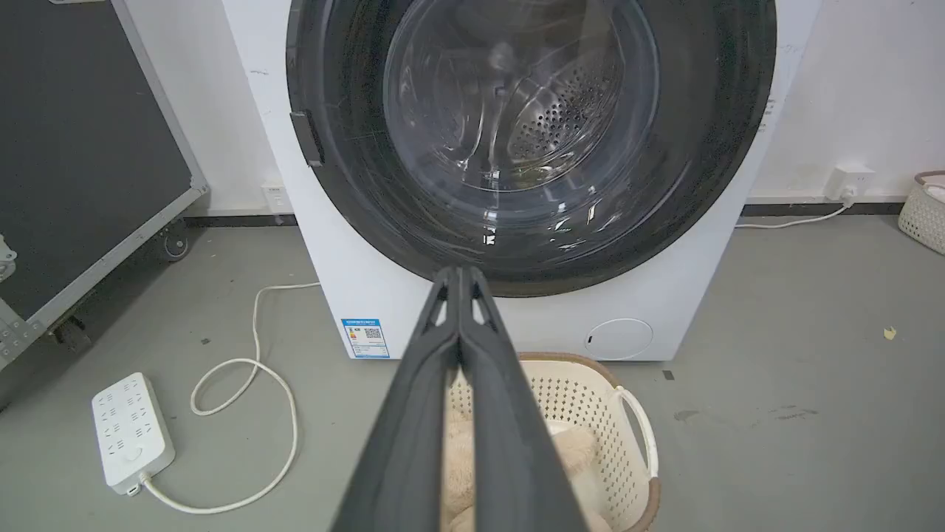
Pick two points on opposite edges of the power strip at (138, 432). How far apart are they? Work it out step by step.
Actual size ≈ 11.3 cm
Edges: (99, 446), (164, 423)
Apparent size = sqrt((164 - 99)^2 + (446 - 423)^2) = 69 px
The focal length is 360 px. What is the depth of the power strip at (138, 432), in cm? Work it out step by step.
Depth = focal length * actual size / apparent size = 360 * 11.3 / 69 = 59.0 cm
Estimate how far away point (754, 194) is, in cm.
101.5
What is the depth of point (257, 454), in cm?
59.2
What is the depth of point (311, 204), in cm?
49.1
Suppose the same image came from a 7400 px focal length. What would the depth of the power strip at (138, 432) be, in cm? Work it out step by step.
Depth = focal length * actual size / apparent size = 7400 * 11.3 / 69 = 1211.9 cm
